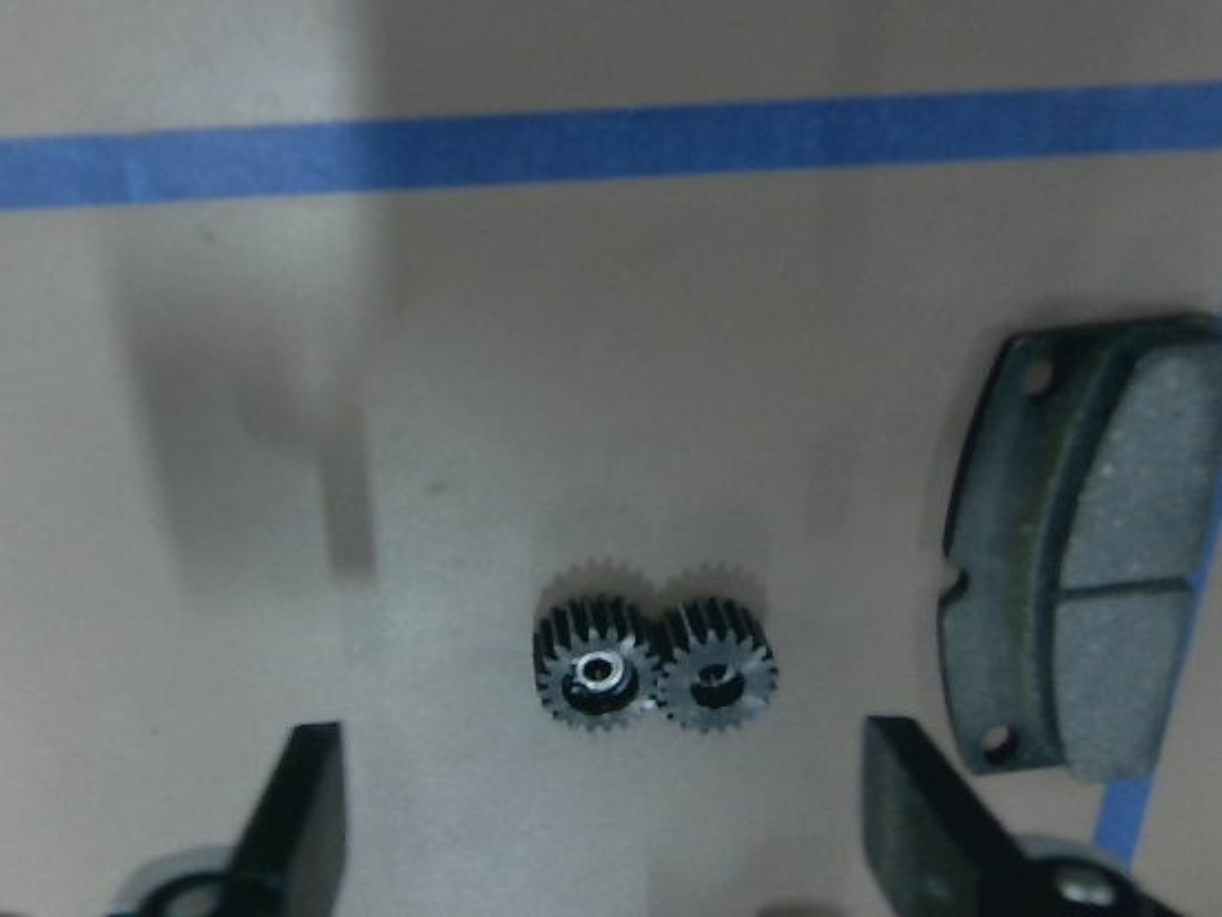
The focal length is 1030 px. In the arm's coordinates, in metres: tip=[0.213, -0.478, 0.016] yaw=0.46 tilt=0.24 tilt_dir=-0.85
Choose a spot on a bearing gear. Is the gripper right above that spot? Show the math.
Bearing gear: pixel (596, 698)
Spot straight below the gripper: (585, 690)
Gap right in the picture: about 0.002 m
Gap up in the picture: about -0.003 m
Picture right, in the arm's axes = (cos(yaw), sin(yaw)) = (cos(0.46), sin(0.46)) = (0.896, 0.444)
Picture up, in the arm's axes = (-sin(yaw), cos(yaw)) = (-0.444, 0.896)
Move = gap right * picture right + gap up * picture up = 0.002 * (0.896, 0.444) + (-0.003) * (-0.444, 0.896) = (0.003, -0.002) m
Goal = tip + move = (0.213, -0.478) + (0.003, -0.002) = (0.216, -0.480) m
Length of the move = sqrt(0.003^2 + (-0.002)^2) = 0.004 m
Lined up (within 0.02 m)? 0.004 < 0.02, so yes
